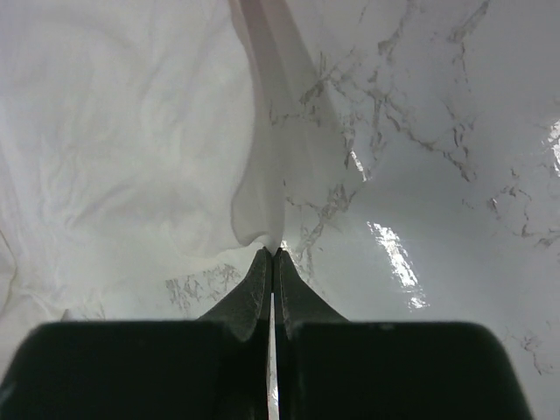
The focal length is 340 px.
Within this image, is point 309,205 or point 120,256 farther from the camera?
point 120,256

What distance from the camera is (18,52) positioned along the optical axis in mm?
295

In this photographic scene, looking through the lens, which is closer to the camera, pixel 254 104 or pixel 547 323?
pixel 547 323

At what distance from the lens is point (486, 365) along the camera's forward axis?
31 millimetres

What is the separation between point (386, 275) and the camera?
0.17 meters

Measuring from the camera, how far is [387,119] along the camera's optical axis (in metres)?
0.15

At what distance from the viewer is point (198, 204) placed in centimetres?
23.5

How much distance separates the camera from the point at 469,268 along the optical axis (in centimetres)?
15.0

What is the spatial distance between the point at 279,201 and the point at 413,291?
8.5 centimetres

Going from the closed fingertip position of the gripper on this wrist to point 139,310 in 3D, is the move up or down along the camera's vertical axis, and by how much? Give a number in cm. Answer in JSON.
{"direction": "down", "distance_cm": 7.3}

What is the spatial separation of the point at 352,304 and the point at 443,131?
0.10m

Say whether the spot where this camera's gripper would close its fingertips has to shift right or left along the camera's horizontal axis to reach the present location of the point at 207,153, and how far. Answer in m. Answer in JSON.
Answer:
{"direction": "left", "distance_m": 0.043}

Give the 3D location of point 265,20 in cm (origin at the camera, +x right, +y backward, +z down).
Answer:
(-0.6, -16.6, -9.3)

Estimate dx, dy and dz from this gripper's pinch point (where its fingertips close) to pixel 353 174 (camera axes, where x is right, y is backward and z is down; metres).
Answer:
(0.038, -0.017, -0.038)

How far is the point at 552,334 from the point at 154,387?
17.1 cm

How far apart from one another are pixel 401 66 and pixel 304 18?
5.0cm

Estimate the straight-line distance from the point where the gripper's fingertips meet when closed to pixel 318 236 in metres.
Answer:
0.05

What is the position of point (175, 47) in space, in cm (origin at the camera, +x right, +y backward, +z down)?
(-6.1, -20.1, -9.7)

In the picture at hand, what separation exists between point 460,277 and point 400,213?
0.129 ft

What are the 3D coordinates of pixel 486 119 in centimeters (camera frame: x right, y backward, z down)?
(8.0, -13.0, -3.5)

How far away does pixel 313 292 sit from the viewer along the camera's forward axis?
0.10 meters

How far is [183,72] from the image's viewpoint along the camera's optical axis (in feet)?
0.67

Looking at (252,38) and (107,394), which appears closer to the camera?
(107,394)

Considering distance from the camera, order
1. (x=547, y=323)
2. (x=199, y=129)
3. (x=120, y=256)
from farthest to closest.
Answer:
(x=120, y=256)
(x=199, y=129)
(x=547, y=323)

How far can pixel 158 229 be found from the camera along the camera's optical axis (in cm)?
26.6

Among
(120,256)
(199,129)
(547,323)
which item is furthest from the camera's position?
(120,256)

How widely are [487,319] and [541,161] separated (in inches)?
2.87
